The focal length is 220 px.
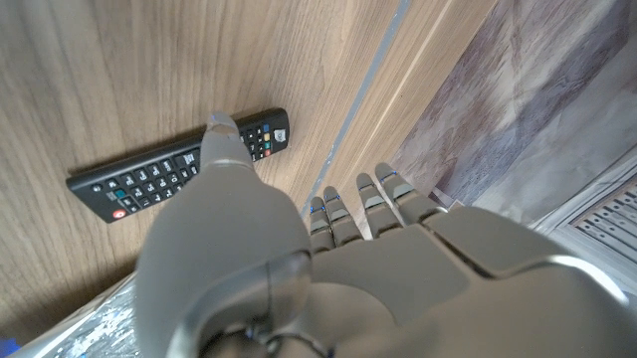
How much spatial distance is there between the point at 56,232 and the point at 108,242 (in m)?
0.04

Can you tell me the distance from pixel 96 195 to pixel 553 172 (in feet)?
1.85

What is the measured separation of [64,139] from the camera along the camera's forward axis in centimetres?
13.9

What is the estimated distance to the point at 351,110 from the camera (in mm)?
319

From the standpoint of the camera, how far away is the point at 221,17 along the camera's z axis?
150mm

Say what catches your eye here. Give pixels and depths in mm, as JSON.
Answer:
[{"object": "remote", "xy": [179, 178], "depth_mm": 187}]

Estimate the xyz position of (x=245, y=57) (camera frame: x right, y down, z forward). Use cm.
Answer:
(-5.5, -9.4, 17.7)

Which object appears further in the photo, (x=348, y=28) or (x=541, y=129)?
(x=541, y=129)

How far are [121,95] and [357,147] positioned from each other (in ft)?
1.09

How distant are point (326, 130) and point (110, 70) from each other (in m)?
0.23

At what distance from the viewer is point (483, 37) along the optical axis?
0.41 m

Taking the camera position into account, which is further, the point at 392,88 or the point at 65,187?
the point at 392,88

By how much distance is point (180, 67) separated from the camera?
15.3cm

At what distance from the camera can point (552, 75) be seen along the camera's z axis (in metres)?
0.34

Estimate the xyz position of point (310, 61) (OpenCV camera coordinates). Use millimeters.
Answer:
(-4, -112, 219)

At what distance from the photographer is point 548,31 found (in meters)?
0.34

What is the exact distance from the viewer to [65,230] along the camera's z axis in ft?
0.57

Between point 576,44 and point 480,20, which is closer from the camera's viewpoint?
point 576,44
